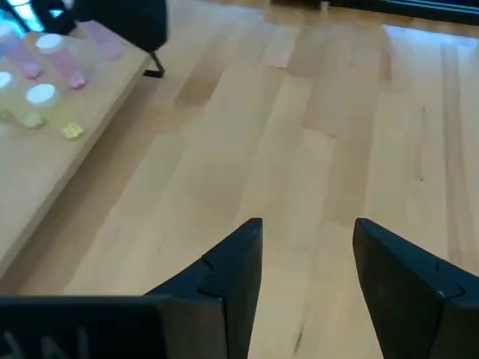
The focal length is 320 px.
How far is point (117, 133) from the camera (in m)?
0.430
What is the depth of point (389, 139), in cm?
42.6
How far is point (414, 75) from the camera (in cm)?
49.4
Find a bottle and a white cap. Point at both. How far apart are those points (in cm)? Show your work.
Bottle: at (50, 44), depth ≈ 35.8 cm
White cap: at (41, 94), depth ≈ 31.7 cm
Offset across the image ≈ 7.0 cm
Depth offset = 35.8 - 31.7 = 4.1 cm
Total distance = √(offset across the image² + depth offset²) = √(7.0² + 4.1²) = 8.1 cm
